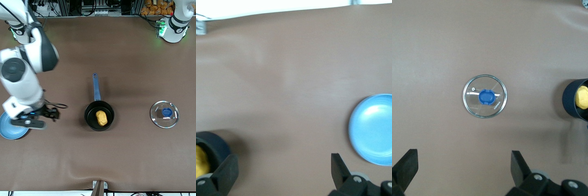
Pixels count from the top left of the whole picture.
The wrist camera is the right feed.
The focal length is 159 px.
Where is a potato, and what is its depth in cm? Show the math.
Location: (582, 98)
Opposite edges: (583, 85), (583, 109)
Span in pixels = 109 - 85 = 24 px
True span: about 9.1 cm
Distance = focal length * true span / span in pixels = 159 * 9.1 / 24 = 60.3 cm
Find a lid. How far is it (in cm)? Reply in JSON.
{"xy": [495, 104], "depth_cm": 63.2}
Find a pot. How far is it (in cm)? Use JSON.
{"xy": [571, 100], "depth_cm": 57.4}
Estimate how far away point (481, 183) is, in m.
0.644
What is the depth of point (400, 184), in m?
0.119
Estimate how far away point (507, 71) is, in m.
0.627
